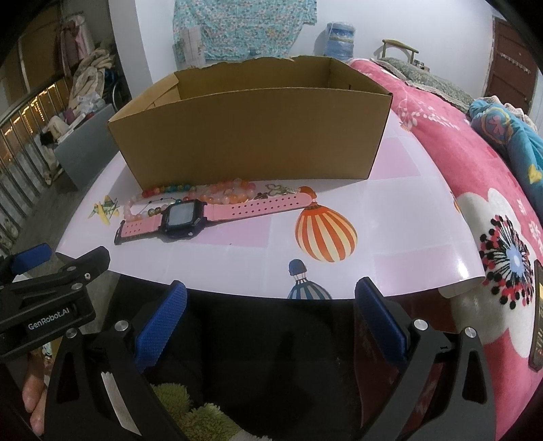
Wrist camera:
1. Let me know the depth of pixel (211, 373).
12.7 cm
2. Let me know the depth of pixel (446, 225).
16.9 cm
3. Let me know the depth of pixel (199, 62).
142.7 cm
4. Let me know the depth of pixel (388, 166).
23.6 cm
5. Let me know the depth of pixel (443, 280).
14.1 cm
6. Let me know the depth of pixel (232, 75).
31.6 cm
